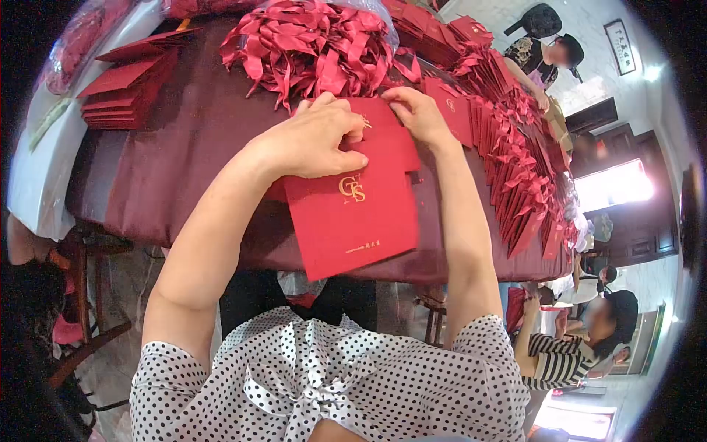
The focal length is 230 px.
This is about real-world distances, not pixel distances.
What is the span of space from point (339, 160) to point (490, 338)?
0.811 feet

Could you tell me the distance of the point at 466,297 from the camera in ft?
0.825

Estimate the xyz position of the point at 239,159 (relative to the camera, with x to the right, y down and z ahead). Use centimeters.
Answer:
(-9.1, -4.8, 16.0)

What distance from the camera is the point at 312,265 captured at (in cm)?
23.6

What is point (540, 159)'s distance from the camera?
49.5cm

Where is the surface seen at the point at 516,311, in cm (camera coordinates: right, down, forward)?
(69.7, 39.0, 71.4)

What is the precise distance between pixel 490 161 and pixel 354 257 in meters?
0.416

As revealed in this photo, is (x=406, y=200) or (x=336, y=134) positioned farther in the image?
(x=406, y=200)

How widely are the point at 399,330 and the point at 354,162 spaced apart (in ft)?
4.075

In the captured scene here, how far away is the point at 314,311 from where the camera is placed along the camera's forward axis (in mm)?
1030

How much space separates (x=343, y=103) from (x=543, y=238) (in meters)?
0.799

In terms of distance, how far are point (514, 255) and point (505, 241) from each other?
9.3 centimetres

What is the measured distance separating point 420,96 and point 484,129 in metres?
0.276

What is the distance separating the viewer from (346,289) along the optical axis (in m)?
1.064

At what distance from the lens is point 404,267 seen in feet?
1.097

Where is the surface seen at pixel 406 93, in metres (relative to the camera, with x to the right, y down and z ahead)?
(0.082, -0.195, 0.303)

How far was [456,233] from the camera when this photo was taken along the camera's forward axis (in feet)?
0.980

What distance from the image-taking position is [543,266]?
1.844ft

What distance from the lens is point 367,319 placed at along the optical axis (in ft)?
3.681
